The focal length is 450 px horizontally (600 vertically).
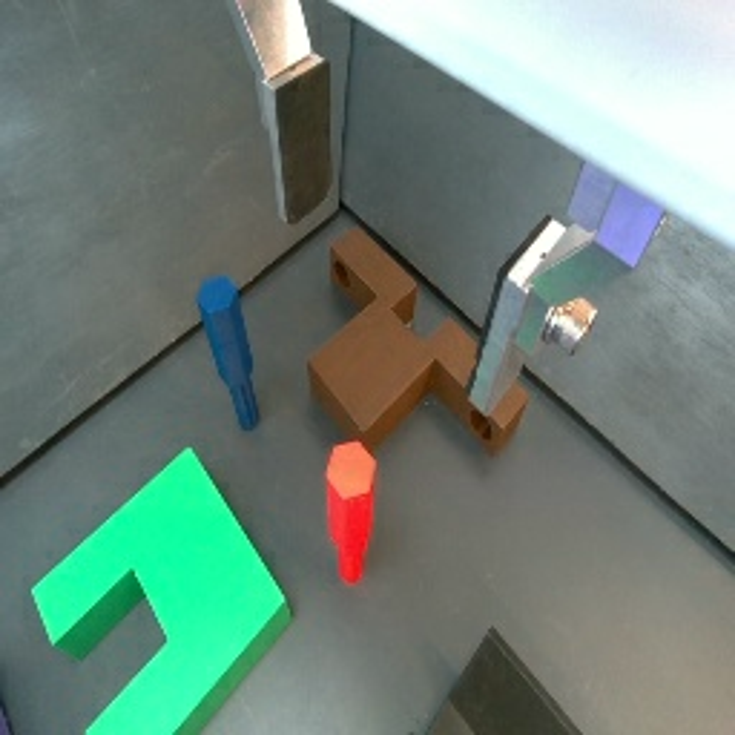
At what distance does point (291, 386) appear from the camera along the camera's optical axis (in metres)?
0.344

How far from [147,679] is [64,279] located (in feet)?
0.695

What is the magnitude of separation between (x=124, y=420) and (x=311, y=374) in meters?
0.141

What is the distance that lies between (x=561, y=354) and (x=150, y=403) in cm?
30.9

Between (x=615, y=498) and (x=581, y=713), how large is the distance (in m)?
0.110

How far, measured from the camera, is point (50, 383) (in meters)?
0.311

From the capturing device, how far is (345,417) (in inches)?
12.06

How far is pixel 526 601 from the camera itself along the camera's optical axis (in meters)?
0.272

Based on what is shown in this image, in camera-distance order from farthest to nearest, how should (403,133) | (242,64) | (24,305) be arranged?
(403,133) → (242,64) → (24,305)

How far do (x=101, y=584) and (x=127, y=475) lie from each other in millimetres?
74

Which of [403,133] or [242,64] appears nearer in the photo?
[242,64]

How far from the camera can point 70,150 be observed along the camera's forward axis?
30.9 centimetres

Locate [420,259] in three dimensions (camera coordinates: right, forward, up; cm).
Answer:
(5.5, 39.8, 7.4)

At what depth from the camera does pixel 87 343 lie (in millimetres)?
323

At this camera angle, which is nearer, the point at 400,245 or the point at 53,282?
the point at 53,282

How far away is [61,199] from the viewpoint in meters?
0.308

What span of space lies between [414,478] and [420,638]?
7.9 centimetres

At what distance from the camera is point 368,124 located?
419 mm

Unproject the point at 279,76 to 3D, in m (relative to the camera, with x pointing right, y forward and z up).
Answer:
(-0.027, 0.152, 0.075)

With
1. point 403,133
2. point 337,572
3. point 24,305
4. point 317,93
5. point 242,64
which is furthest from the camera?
point 403,133

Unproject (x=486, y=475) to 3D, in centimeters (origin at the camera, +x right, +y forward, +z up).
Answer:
(8.8, 31.1, -5.4)

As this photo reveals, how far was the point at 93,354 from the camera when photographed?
0.325 meters

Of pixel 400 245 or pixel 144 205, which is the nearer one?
pixel 144 205
